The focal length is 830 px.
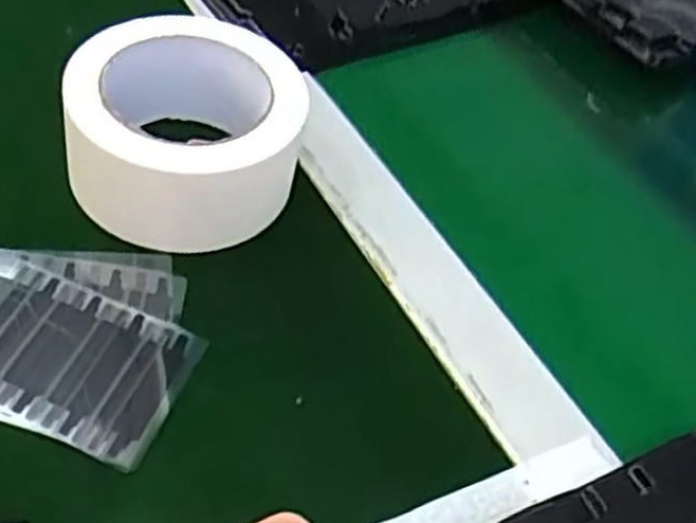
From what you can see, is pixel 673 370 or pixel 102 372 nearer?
pixel 102 372

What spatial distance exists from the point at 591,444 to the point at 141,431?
0.616ft

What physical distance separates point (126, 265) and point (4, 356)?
75 mm

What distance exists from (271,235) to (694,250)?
0.306 meters

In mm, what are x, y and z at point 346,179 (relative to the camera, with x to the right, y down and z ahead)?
(-3, -42, 444)

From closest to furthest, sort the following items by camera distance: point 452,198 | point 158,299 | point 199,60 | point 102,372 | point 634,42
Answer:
point 102,372 < point 158,299 < point 199,60 < point 634,42 < point 452,198

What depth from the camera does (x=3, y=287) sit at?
13.84 inches

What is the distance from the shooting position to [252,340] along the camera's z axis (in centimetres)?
36.1

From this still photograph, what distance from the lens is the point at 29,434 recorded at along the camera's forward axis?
308mm

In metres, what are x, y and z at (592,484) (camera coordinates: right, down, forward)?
(0.097, 0.091, 0.348)

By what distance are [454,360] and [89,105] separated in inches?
7.87

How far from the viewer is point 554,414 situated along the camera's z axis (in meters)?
0.369

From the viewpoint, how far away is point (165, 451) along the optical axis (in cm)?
31.6

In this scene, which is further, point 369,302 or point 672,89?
point 672,89

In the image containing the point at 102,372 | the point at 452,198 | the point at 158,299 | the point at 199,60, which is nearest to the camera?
the point at 102,372

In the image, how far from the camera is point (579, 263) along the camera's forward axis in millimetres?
627

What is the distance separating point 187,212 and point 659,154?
0.345 metres

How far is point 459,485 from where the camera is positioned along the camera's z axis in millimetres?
336

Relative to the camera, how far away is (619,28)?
0.574 meters

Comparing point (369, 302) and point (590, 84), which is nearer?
point (369, 302)

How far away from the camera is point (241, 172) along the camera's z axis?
0.365 metres

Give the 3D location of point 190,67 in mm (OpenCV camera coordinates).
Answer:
(-79, -96, 412)

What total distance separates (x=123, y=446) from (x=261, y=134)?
0.497ft
